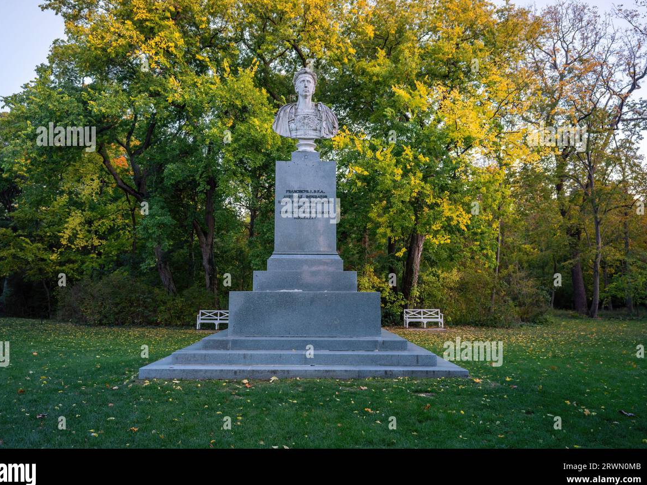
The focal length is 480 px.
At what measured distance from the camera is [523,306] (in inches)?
929

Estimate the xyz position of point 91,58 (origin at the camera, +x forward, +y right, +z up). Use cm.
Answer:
(1988, -980, 777)

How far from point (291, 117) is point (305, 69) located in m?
1.24

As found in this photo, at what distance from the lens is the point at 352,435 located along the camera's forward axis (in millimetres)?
5472

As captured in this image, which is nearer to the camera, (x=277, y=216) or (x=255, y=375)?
(x=255, y=375)

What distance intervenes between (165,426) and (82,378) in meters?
3.79

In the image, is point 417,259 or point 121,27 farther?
point 417,259

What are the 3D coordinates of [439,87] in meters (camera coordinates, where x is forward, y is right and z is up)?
(19.83, 4.78, 6.37)

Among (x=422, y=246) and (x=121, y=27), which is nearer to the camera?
(x=121, y=27)

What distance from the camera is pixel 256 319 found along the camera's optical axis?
9758 millimetres

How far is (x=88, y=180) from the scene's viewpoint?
82.9 feet

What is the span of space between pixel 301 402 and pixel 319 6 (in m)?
18.8

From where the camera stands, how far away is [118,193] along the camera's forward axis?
2709 cm

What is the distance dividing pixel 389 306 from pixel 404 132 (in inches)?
303

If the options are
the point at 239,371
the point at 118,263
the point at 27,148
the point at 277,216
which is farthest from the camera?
the point at 118,263

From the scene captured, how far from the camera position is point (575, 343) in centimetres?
1527

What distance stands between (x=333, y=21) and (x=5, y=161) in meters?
14.7

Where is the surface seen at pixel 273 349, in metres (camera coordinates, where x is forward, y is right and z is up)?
(9.31, -0.96, -2.08)

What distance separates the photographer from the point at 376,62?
69.0ft

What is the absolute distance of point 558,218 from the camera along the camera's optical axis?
94.4 ft

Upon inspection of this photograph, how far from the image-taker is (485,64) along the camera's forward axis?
69.5ft

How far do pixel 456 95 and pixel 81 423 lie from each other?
17588mm

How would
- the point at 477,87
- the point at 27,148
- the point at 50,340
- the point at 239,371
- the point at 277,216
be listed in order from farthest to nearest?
1. the point at 477,87
2. the point at 27,148
3. the point at 50,340
4. the point at 277,216
5. the point at 239,371
